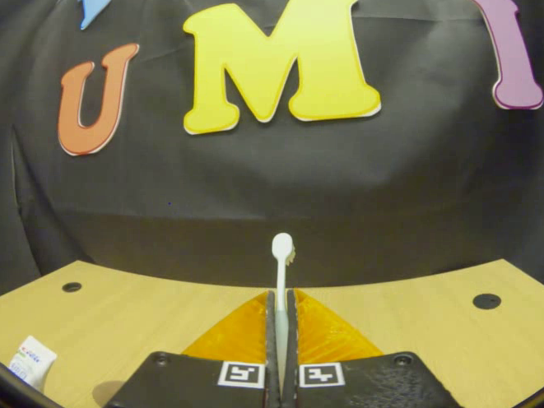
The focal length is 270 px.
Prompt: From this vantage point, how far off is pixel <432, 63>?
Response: ~32.7 centimeters

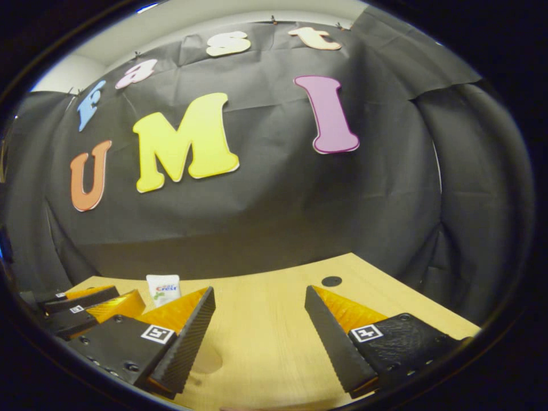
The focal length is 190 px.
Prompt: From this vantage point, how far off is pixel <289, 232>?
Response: ~52.4 centimeters

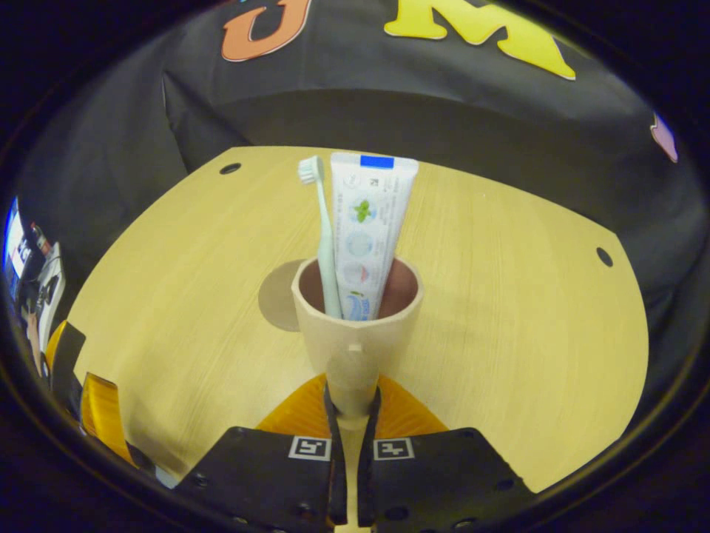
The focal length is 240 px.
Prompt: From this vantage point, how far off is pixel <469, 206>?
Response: ~36.5 centimeters

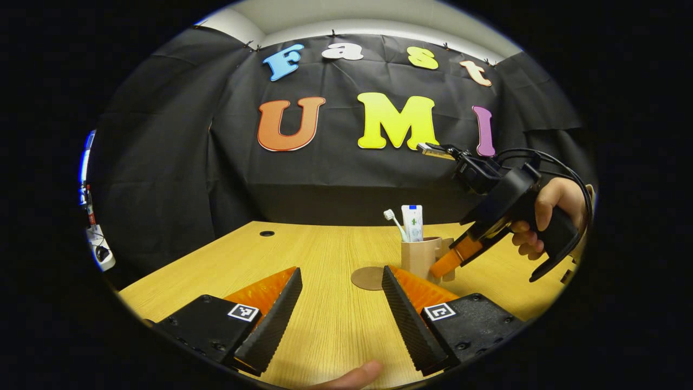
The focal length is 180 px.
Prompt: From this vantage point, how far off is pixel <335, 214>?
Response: ~65.3 centimeters

